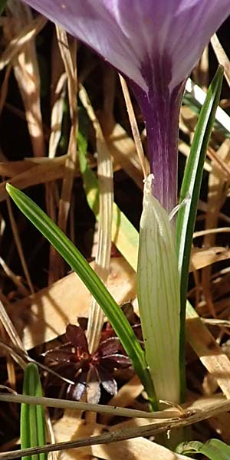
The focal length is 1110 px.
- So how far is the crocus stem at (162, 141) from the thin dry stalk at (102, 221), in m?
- 0.050 meters
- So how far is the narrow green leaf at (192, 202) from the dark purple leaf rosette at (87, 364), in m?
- 0.040 meters
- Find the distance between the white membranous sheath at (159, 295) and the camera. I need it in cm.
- 18.4 centimeters
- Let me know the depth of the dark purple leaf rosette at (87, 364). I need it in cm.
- 20.9 centimeters
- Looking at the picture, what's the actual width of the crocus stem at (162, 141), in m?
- 0.005 meters
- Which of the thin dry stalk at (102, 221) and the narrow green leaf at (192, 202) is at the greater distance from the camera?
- The thin dry stalk
